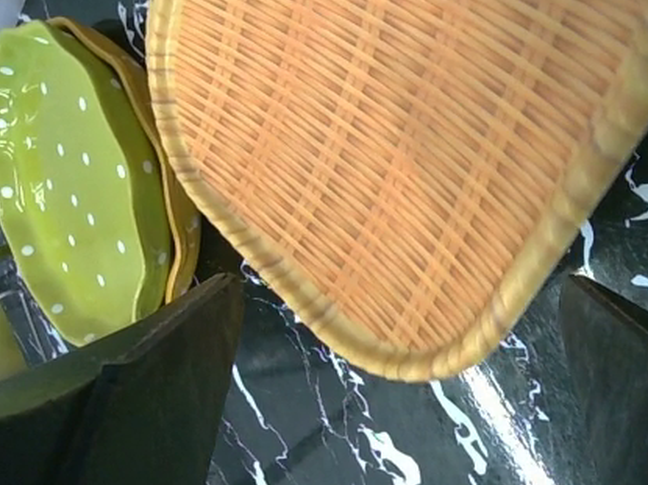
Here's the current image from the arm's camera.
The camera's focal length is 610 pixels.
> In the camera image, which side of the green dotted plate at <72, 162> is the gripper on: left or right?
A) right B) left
A
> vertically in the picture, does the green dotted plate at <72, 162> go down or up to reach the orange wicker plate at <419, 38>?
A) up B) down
A
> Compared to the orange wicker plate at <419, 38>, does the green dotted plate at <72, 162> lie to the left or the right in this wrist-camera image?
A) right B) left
B
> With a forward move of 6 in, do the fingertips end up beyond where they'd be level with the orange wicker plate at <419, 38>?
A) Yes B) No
A
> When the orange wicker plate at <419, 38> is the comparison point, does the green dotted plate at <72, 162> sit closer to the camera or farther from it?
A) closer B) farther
B
